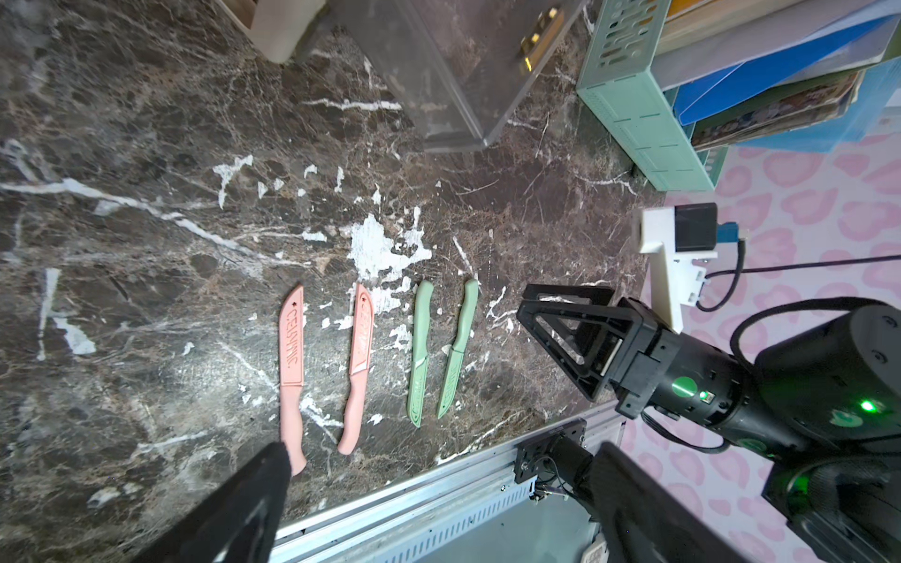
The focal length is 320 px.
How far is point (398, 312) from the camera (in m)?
0.336
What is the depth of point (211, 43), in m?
0.210
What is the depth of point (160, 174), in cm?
21.0
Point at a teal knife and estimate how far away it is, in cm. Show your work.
Pixel: (470, 290)
Edges: (443, 415), (474, 279)
Size in pixels = sqrt((474 - 443)^2 + (415 - 279)^2) = 139 px
True size ≈ 16.8 cm
Distance from the camera = focal length * true size / size in pixels = 320 * 16.8 / 139 = 38.7 cm
